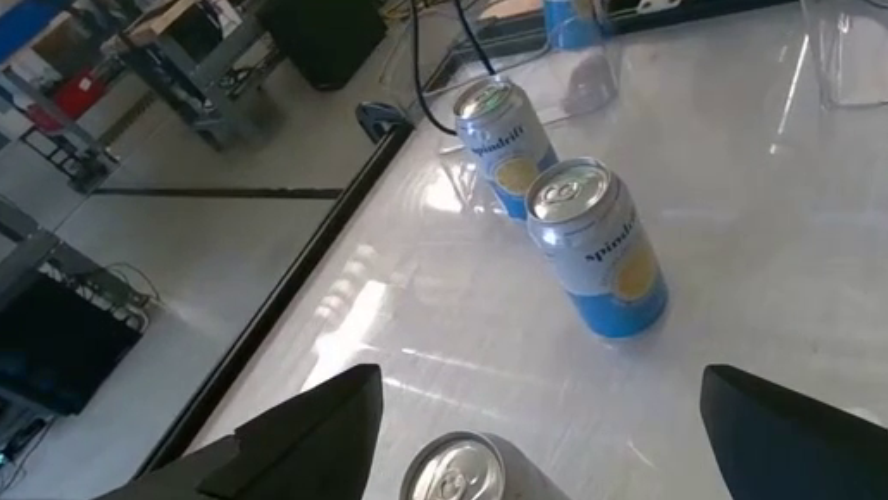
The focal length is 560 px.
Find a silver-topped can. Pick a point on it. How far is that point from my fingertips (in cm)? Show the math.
Where the fingertips would meet: at (551, 392), depth ≈ 11.0 cm
Silver-topped can: at (500, 131), depth ≈ 44.8 cm
Ahead = object depth - fingertip depth = 44.8 - 11.0 = 33.8 cm
Right of the fingertips ≈ -0.9 cm
Down from the fingertips ≈ -14.9 cm
Distance = √(ahead² + right² + down²) = √(33.8² + (-0.9)² + (-14.9)²) = 36.9 cm
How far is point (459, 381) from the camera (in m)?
0.449
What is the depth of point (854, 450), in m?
0.070
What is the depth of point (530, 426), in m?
0.394
